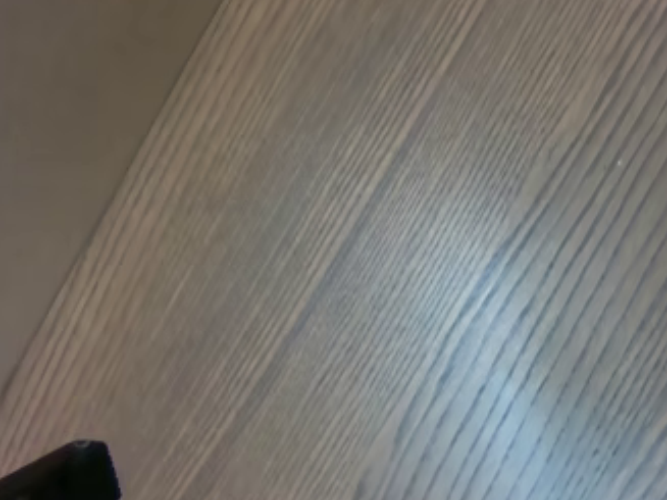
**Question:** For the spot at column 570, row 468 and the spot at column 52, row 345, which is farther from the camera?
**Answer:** The spot at column 52, row 345 lies farther out.

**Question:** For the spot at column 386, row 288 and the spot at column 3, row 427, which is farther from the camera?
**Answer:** The spot at column 3, row 427 lies farther out.

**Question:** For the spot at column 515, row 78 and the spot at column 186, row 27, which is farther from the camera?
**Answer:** The spot at column 186, row 27 lies farther out.

